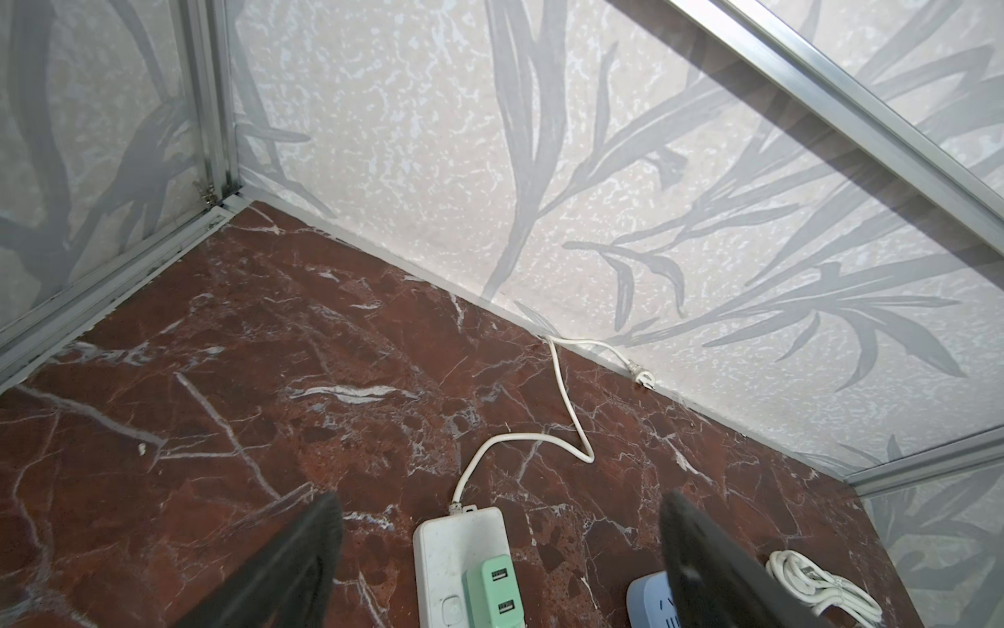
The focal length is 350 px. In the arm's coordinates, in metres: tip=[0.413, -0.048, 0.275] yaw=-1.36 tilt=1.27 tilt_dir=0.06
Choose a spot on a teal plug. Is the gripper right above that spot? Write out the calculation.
Teal plug: pixel (493, 600)
Where the gripper would land: (345, 623)
Offset right in the image ≈ 0.085 m
Offset up in the image ≈ 0.007 m
Image right, in the arm's axes = (cos(yaw), sin(yaw)) = (cos(-1.36), sin(-1.36)) = (0.209, -0.978)
Image up, in the arm's axes = (-sin(yaw), cos(yaw)) = (0.978, 0.209)
Move = offset right × image right + offset up × image up = 0.085 × (0.209, -0.978) + 0.007 × (0.978, 0.209) = (0.025, -0.082) m
Goal = tip + move = (0.413, -0.048) + (0.025, -0.082) = (0.438, -0.130) m
Length of the move = √(0.025² + (-0.082)²) = 0.086 m
Lined up (within 0.02 m)? 0.086 ≥ 0.02, so no
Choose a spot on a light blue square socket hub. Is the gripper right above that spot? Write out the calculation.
Light blue square socket hub: pixel (650, 598)
Where the gripper would land: (345, 623)
Offset right in the image ≈ 0.275 m
Offset up in the image ≈ 0.021 m
Image right, in the arm's axes = (cos(yaw), sin(yaw)) = (cos(-1.36), sin(-1.36)) = (0.209, -0.978)
Image up, in the arm's axes = (-sin(yaw), cos(yaw)) = (0.978, 0.209)
Move = offset right × image right + offset up × image up = 0.275 × (0.209, -0.978) + 0.021 × (0.978, 0.209) = (0.078, -0.265) m
Goal = tip + move = (0.413, -0.048) + (0.078, -0.265) = (0.491, -0.313) m
Length of the move = √(0.078² + (-0.265)²) = 0.276 m
Lined up (within 0.02 m)? 0.276 ≥ 0.02, so no
